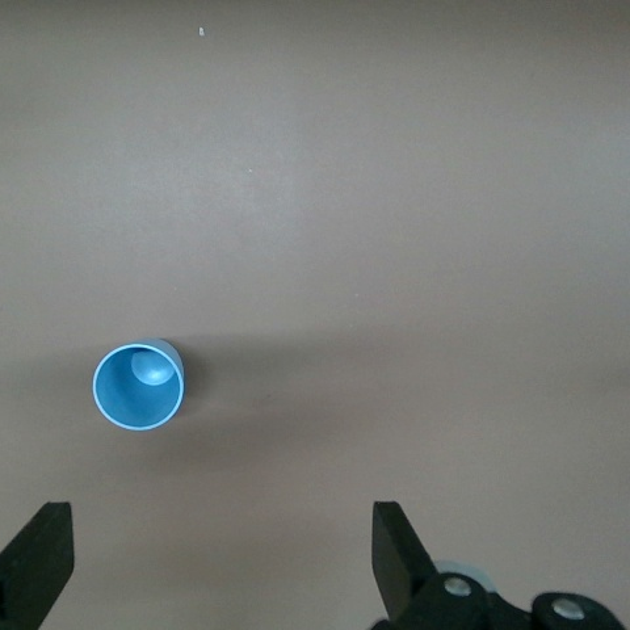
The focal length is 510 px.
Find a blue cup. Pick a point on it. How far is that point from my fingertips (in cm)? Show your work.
Where the fingertips would meet: at (224, 512), depth ≈ 16.4 cm
Blue cup: at (139, 379), depth ≈ 54.5 cm
Ahead = object depth − fingertip depth = 54.5 − 16.4 = 38.1 cm
Right of the fingertips ≈ -11.4 cm
Down from the fingertips ≈ 0.1 cm
Straight-line distance = √(ahead² + right² + down²) = √(38.1² + (-11.4)² + 0.1²) = 39.8 cm
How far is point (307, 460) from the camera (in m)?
0.579
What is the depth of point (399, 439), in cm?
58.2
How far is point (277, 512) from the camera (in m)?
0.587
